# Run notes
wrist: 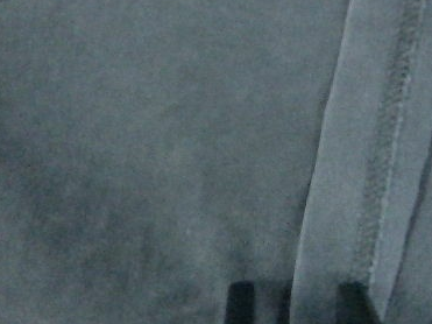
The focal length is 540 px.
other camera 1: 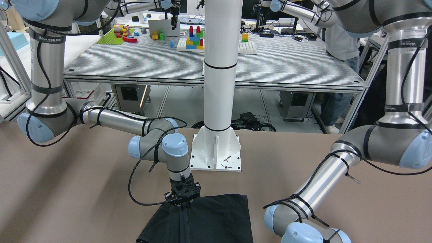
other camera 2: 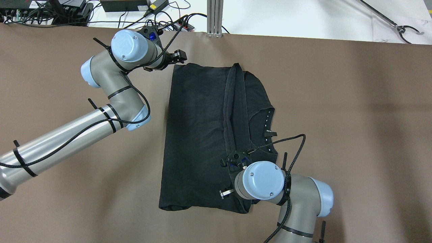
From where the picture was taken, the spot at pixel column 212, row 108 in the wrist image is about 170 millimetres away.
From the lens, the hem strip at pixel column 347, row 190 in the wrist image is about 164 millimetres away.
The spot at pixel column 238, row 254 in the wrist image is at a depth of 175 millimetres.
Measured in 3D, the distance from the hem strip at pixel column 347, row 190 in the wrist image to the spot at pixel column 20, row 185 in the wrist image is 105 millimetres.
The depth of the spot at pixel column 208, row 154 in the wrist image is 172 millimetres.
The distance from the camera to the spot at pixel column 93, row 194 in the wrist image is 179 millimetres.
